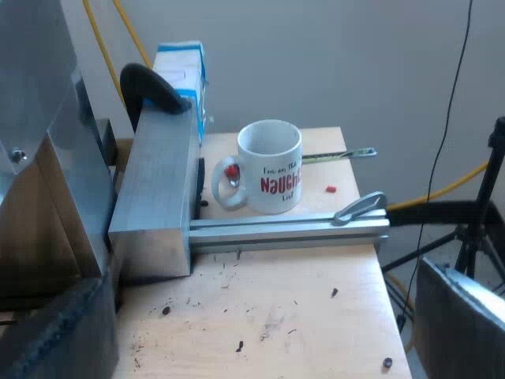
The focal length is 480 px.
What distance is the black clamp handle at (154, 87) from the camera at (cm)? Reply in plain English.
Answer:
Looking through the camera, the black clamp handle at (154, 87) is about 69.5cm away.
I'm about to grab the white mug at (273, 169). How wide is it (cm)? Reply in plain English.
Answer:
The white mug at (273, 169) measures 10.6cm across.
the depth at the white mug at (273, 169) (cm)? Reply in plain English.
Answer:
The camera is separated from the white mug at (273, 169) by 59.7cm.
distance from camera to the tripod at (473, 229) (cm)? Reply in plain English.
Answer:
In this image, the depth of the tripod at (473, 229) is roughly 106.1cm.
